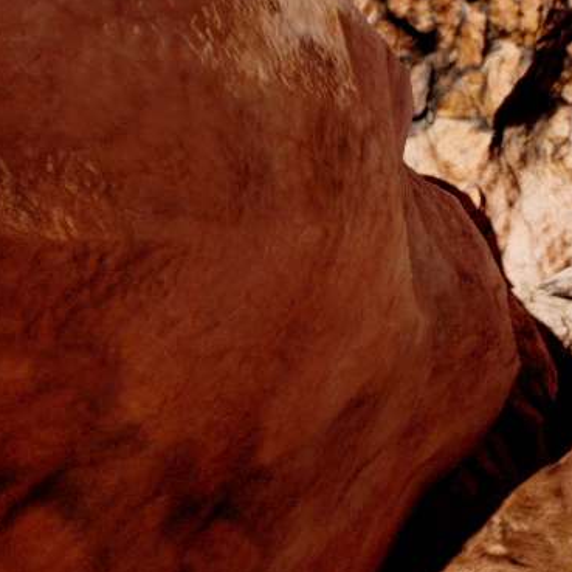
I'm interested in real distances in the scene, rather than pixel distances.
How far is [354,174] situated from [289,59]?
0.79 m

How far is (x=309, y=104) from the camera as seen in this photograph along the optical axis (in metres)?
2.84

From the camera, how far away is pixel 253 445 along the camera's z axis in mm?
3523

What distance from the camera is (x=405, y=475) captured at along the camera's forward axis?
5.59 metres

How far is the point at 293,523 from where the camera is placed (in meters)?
4.07

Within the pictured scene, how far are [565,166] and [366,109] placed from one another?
2128cm

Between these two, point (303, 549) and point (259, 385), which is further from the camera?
point (303, 549)

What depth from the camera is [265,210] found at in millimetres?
2538

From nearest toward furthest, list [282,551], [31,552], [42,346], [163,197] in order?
[42,346], [163,197], [31,552], [282,551]

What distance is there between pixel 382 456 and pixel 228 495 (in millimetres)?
1965

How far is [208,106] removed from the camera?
89.3 inches

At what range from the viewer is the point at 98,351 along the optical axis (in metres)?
2.13

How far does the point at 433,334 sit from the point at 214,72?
4060 millimetres

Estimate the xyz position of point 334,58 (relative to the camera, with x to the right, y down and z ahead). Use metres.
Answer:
(0.34, -1.51, 3.27)

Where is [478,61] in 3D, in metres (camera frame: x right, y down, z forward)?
(7.93, -9.22, 19.30)

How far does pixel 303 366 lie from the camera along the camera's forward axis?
3409 mm

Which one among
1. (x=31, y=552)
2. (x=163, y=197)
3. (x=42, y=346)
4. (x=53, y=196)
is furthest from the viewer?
(x=31, y=552)

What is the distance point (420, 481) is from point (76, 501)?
16.6ft

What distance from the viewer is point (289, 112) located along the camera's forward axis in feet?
8.83

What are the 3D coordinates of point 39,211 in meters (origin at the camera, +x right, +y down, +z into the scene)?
(-0.77, -0.24, 1.74)

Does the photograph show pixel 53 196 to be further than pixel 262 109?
No

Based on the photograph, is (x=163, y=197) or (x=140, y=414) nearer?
(x=163, y=197)

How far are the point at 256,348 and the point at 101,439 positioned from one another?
902mm
